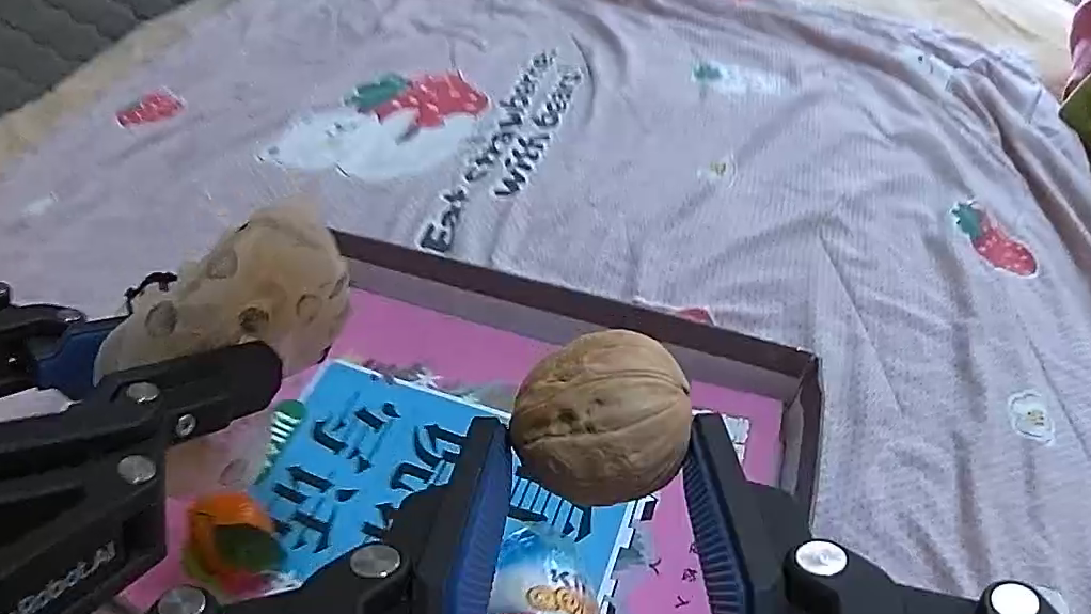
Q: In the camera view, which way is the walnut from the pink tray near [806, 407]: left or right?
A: Left
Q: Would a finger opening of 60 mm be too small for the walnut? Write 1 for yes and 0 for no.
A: 0
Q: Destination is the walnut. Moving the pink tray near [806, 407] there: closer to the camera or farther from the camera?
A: Closer
